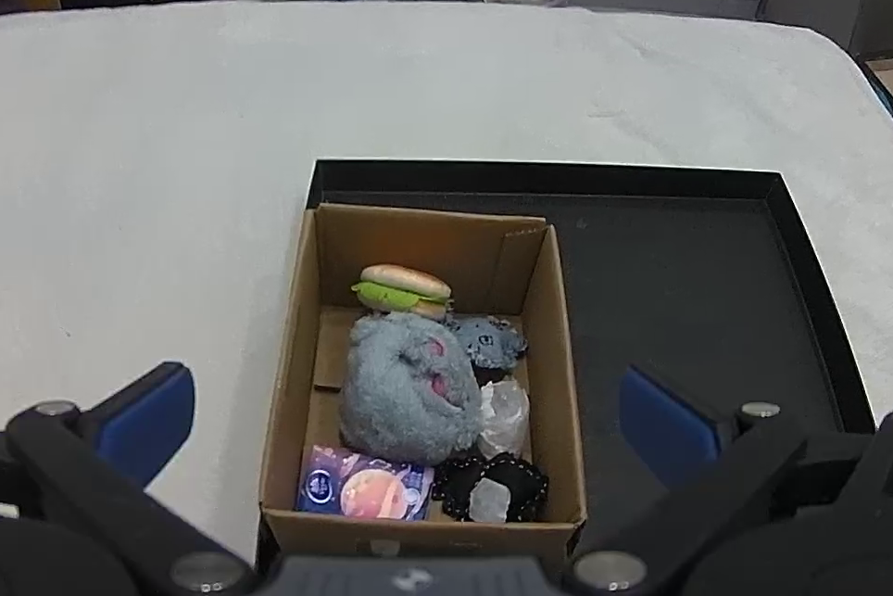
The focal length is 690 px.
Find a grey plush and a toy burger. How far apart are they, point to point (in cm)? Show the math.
Grey plush: at (408, 389), depth ≈ 36.4 cm
Toy burger: at (405, 286), depth ≈ 41.5 cm
Offset in the image plane ≈ 5.1 cm
Depth offset = 41.5 − 36.4 = 5.1 cm
Straight-line distance = √(offset in the image plane² + depth offset²) = √(5.1² + 5.1²) = 7.2 cm
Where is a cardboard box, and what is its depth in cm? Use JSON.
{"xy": [560, 329], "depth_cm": 37.2}
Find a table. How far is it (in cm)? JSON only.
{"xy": [46, 181], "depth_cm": 58.6}
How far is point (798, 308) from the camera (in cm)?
49.5
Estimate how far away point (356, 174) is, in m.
0.566
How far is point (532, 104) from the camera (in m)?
0.691
